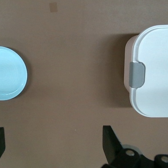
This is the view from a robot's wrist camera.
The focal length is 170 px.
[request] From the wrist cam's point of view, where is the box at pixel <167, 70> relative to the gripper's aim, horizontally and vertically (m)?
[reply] right 0.259, up 0.034
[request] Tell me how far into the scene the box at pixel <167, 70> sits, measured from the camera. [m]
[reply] 0.402
